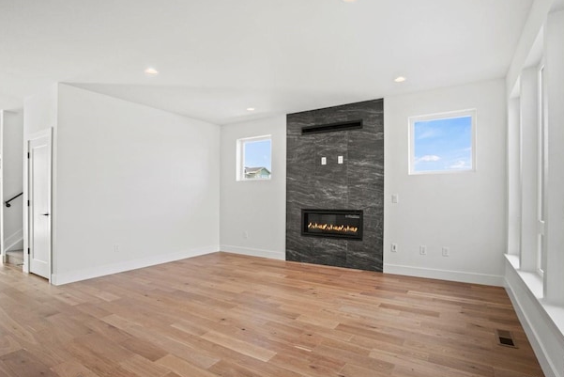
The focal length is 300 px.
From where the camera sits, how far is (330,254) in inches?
206

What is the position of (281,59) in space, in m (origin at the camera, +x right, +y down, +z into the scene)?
(-0.01, -1.48, 3.43)

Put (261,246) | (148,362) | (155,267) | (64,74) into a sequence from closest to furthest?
(148,362)
(64,74)
(155,267)
(261,246)

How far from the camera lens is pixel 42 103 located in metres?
4.46

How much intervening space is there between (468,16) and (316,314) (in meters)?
3.09

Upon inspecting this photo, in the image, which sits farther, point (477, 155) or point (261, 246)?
point (261, 246)

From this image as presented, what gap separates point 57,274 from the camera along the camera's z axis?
161 inches

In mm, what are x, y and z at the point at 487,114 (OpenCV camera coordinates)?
(2815, -1014, 4046)

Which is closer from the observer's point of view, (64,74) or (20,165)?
(64,74)

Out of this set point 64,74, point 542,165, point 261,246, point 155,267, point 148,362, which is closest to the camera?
point 148,362

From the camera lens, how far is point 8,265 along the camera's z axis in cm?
525

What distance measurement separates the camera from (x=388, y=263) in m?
4.68

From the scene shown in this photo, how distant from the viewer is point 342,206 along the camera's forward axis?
5.12m

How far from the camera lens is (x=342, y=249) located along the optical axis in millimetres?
5097

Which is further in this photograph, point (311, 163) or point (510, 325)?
point (311, 163)

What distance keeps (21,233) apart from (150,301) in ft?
14.8

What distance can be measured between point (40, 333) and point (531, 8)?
5.04 m

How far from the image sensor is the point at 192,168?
6169mm

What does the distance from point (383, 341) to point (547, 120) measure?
6.62ft

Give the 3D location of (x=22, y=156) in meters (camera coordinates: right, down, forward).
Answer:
(-5.15, -0.63, 5.94)

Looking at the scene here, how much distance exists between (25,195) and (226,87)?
3574 mm

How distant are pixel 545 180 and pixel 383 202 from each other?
2.75m

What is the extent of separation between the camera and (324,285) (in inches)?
160
